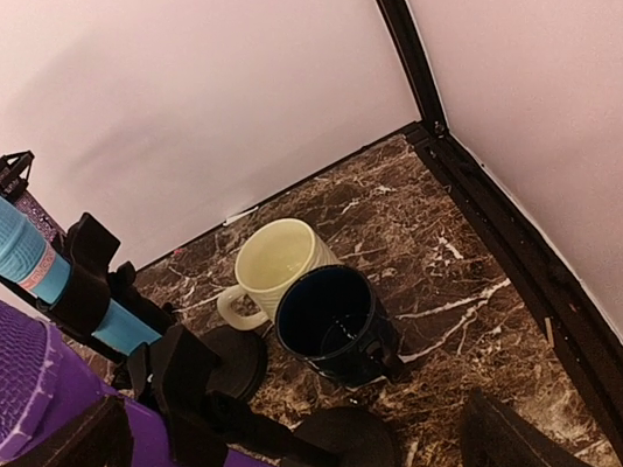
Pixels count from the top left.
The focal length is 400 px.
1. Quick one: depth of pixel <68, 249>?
27 cm.
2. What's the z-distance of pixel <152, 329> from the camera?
32 cm.
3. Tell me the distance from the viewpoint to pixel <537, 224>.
42 cm.
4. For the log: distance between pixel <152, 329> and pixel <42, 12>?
41 cm.
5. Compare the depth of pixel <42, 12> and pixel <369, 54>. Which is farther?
Pixel <369, 54>.
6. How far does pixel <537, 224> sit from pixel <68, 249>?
48 cm.
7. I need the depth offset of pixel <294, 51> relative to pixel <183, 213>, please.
-13 cm.
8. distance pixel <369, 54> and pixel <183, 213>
37 cm.
